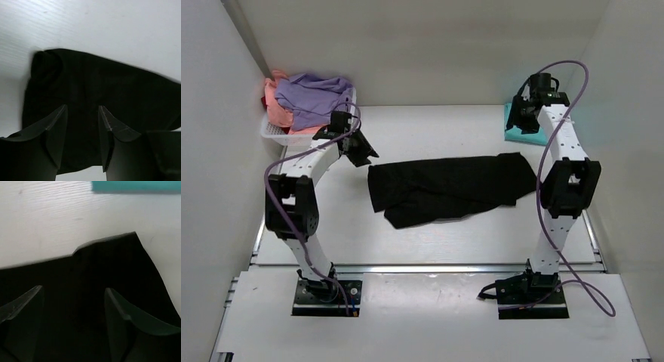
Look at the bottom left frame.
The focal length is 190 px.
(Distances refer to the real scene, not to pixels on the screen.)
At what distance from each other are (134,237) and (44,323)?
0.207 m

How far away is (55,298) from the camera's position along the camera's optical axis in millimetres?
321

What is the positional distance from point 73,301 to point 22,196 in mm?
184

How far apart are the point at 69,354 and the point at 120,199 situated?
271 mm

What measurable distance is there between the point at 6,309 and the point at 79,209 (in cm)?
22.1

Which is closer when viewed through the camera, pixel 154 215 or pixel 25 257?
pixel 154 215

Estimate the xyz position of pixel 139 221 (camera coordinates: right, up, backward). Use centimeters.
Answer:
(7.1, 7.2, -28.1)

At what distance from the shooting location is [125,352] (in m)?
0.087

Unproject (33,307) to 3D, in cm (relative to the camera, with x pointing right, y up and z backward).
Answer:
(-3.7, -2.3, -12.2)

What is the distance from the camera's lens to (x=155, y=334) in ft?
0.208

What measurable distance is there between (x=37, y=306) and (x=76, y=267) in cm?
17.5

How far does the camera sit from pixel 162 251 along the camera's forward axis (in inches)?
11.39

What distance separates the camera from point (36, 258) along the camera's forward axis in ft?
1.026

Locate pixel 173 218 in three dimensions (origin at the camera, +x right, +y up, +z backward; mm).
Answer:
(117, 75, -276)

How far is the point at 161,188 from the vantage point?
0.831 ft

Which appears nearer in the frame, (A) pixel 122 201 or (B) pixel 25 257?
(A) pixel 122 201

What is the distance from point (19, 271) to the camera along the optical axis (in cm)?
32.1

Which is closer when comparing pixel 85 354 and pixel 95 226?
pixel 95 226

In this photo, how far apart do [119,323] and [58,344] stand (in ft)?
0.874

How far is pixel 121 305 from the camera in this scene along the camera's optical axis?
10.6cm

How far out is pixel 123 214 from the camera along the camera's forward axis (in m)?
0.281
